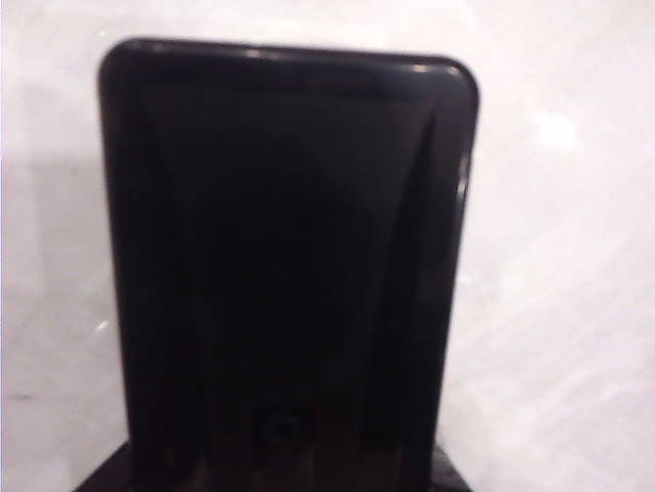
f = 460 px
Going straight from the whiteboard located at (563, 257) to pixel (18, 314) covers 12.2 centimeters.
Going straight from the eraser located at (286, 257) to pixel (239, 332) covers 1.3 centimeters.
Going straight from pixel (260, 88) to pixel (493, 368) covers 8.6 centimeters.
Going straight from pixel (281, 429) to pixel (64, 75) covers 7.6 centimeters.
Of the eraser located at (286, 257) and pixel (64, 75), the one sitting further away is pixel (64, 75).
